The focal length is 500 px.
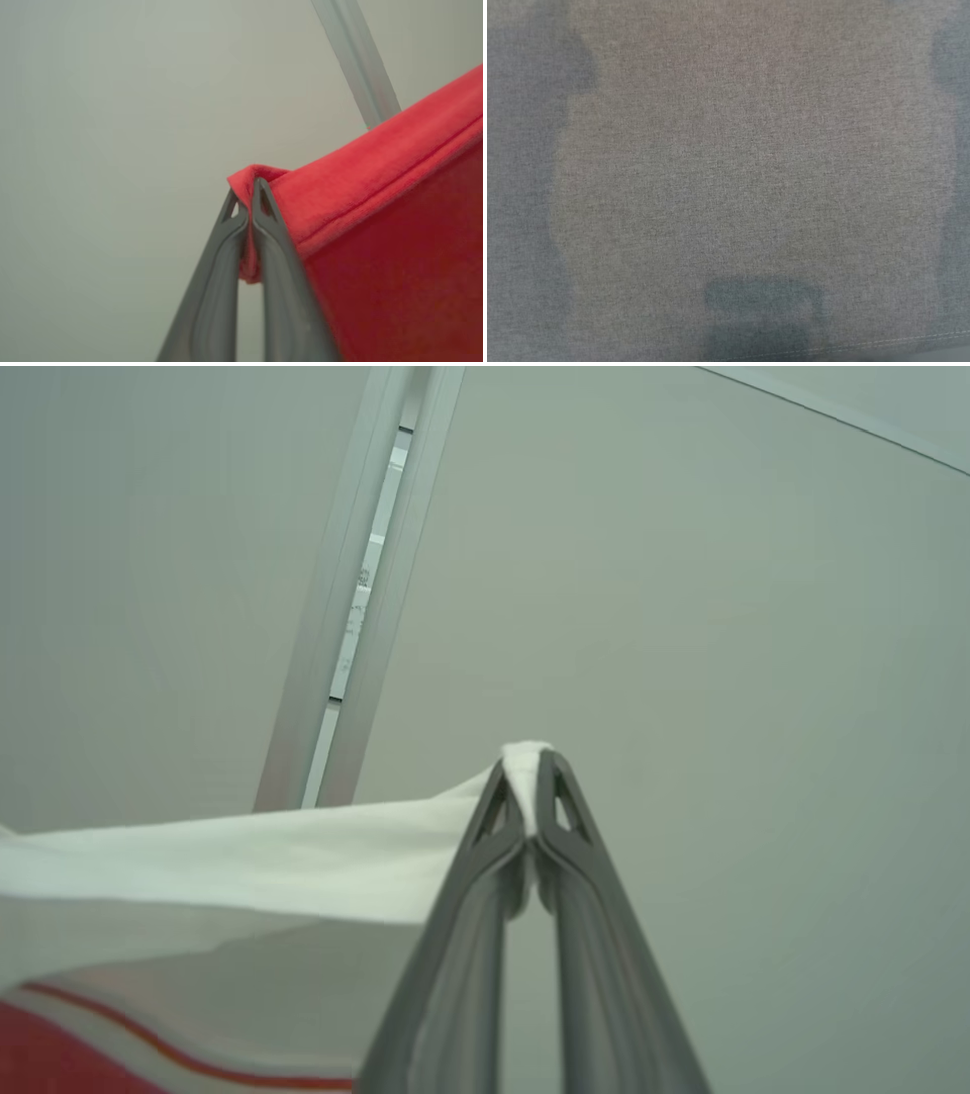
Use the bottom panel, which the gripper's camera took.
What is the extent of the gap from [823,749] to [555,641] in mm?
307

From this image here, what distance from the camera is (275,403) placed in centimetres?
46.7

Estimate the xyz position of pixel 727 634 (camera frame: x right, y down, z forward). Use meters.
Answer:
(0.246, -0.097, 0.490)

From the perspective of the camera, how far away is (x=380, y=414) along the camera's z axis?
0.454 meters

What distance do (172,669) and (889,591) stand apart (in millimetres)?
718

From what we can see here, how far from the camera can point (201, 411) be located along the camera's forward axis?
46.2 cm

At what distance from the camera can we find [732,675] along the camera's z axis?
49.3cm

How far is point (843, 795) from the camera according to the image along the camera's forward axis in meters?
0.505

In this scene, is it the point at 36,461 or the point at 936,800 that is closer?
the point at 36,461

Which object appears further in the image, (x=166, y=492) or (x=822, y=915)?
(x=822, y=915)

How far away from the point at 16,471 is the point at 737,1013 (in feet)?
2.867

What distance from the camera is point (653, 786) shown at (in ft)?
1.624

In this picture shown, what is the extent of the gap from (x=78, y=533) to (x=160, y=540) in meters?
0.070

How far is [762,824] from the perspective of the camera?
50.3 centimetres

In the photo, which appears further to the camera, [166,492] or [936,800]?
[936,800]

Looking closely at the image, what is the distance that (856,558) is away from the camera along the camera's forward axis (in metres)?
0.492

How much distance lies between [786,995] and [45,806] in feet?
2.447

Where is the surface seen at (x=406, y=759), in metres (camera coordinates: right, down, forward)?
(-0.074, 0.029, 0.480)

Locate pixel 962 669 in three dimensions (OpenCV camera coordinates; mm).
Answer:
(524, -66, 504)

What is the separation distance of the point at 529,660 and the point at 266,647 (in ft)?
0.810

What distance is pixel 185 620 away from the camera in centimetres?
46.3
